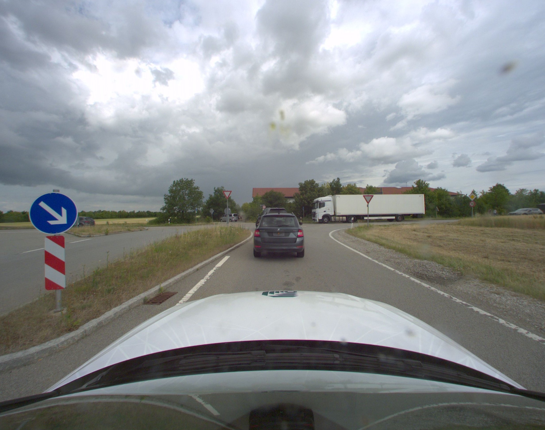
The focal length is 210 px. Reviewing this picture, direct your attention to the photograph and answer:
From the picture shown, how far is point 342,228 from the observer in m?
18.5

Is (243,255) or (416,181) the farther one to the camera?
(416,181)

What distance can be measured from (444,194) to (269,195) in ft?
124

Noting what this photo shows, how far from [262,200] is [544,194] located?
6205 centimetres

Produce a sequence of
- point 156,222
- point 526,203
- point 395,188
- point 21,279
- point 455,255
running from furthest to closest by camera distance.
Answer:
1. point 395,188
2. point 526,203
3. point 156,222
4. point 455,255
5. point 21,279

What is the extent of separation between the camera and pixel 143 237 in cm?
1415

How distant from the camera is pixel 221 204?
5470 centimetres

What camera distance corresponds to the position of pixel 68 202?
10.4 feet

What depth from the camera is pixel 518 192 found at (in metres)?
53.5

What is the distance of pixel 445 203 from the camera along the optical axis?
143ft

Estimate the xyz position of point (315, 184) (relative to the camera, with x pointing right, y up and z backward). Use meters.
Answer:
(8.43, 5.91, -42.29)

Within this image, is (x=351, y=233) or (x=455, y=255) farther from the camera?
(x=351, y=233)

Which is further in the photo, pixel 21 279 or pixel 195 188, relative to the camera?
pixel 195 188

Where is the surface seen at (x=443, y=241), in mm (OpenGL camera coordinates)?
(8166, -1263, -10152)

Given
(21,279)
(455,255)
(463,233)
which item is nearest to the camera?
(21,279)

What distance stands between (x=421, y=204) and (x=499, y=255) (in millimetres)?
27835

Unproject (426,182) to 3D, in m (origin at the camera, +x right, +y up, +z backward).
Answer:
(32.45, 6.83, -44.55)

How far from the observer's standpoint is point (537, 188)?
154ft

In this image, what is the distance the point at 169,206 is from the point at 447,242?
37.8 meters

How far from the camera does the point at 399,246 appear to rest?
28.9 ft

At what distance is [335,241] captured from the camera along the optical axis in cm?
1102

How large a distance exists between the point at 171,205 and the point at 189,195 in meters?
3.49

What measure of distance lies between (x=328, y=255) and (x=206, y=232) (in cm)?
868
